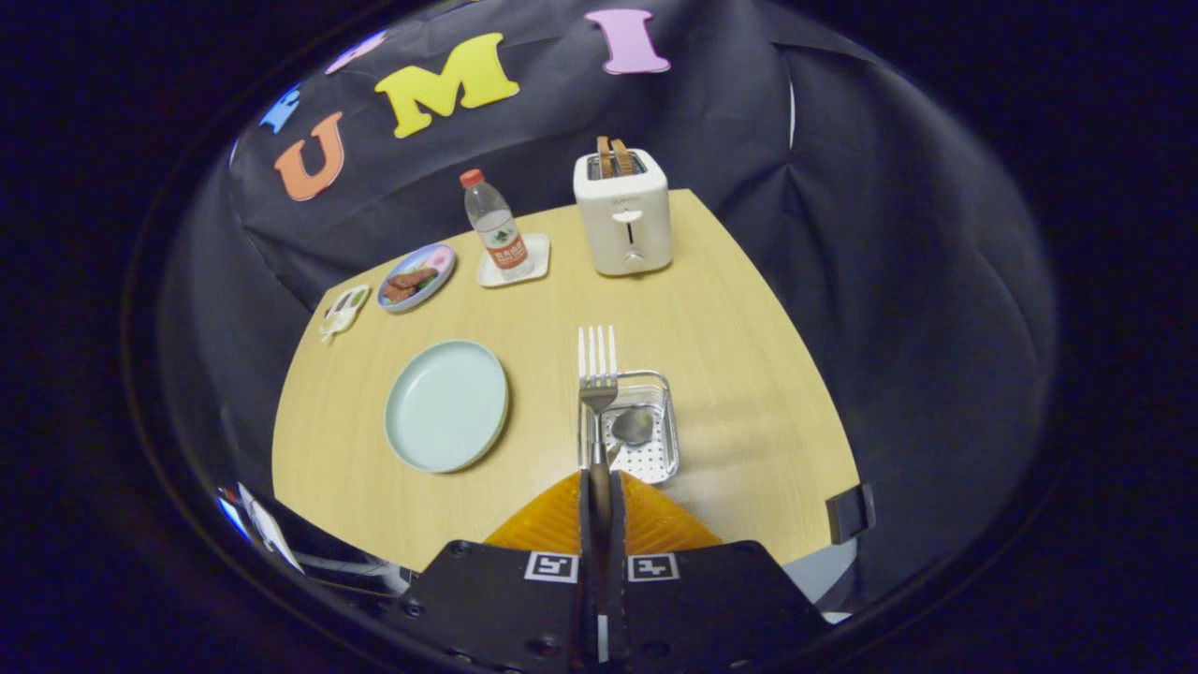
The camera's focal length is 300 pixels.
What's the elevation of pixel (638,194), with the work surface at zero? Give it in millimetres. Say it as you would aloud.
One hundred seventy millimetres.
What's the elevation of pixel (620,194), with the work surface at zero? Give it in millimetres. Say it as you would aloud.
One hundred seventy-three millimetres.
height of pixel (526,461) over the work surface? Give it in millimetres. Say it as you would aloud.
Zero millimetres.
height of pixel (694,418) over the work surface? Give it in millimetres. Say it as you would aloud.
Zero millimetres.
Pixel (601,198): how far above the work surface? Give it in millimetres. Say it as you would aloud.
One hundred sixty-eight millimetres.
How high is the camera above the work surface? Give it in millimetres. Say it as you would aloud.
Three hundred twenty-five millimetres.
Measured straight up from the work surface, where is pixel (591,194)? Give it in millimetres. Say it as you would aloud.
One hundred seventy-five millimetres.
